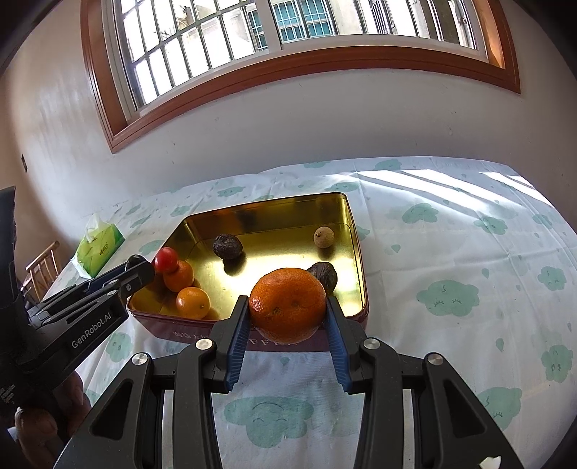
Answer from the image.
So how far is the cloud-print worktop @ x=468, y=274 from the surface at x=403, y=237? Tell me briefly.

roughly 95 mm

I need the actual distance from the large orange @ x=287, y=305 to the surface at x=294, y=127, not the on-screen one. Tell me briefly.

About 569 mm apart.

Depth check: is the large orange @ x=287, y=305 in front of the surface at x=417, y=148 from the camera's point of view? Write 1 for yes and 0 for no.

1

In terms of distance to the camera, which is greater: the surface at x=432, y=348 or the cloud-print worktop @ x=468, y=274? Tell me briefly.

The cloud-print worktop @ x=468, y=274, by depth.

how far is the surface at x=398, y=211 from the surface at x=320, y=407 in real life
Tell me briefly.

Around 265 mm.

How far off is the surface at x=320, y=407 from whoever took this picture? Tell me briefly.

132 mm, roughly.

